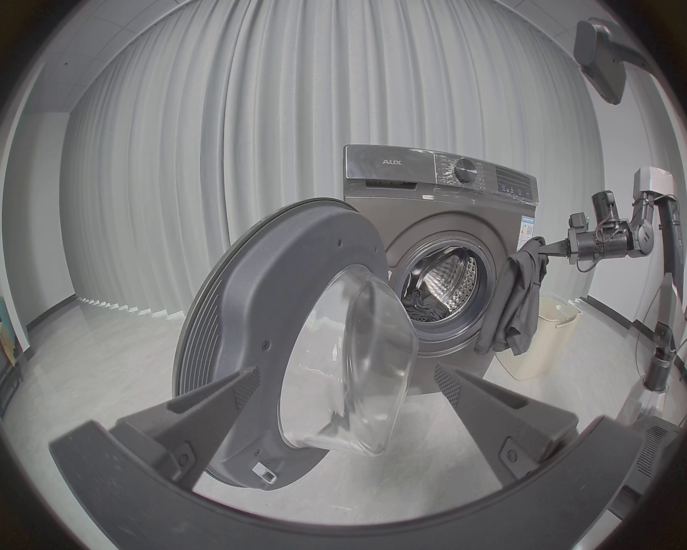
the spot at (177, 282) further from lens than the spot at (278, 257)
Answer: Yep.
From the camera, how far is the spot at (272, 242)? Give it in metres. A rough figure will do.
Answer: 0.14
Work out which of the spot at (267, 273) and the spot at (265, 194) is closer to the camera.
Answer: spot at (267, 273)
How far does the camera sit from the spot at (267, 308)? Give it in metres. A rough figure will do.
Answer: 0.13
